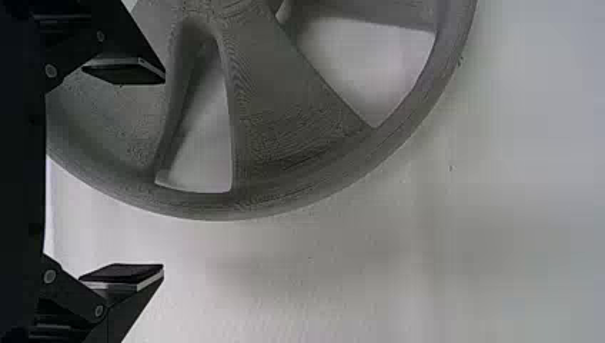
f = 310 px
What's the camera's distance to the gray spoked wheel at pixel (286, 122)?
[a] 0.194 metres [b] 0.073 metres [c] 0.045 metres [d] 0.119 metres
[a] 0.194 metres
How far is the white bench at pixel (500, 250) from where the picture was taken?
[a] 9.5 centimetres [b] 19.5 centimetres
[b] 19.5 centimetres
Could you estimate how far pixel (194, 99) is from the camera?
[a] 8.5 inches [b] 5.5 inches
[a] 8.5 inches
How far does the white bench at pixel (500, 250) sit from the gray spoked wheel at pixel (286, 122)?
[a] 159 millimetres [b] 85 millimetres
[a] 159 millimetres
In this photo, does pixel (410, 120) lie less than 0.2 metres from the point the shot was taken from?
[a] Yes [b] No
[a] Yes
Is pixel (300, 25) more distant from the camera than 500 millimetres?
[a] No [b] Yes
[a] No
